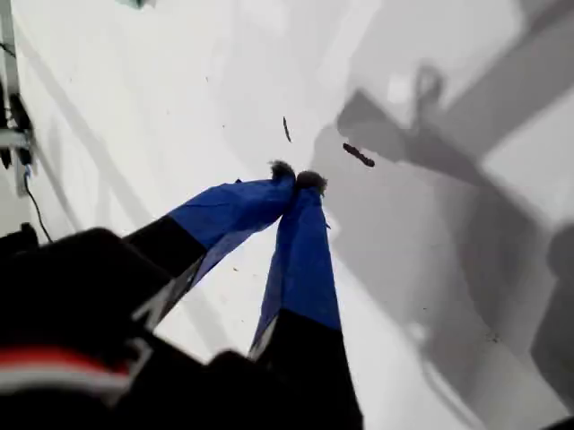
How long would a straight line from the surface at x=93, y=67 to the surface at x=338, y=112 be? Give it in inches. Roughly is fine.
I'd say 10 in.
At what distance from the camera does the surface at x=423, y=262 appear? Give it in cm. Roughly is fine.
Around 17 cm.
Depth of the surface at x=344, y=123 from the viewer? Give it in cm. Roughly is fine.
18 cm.
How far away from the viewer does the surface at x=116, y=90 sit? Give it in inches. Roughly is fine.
Roughly 13 in.
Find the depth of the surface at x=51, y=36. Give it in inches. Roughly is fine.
Roughly 16 in.
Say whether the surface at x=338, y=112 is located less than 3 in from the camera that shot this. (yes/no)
No.
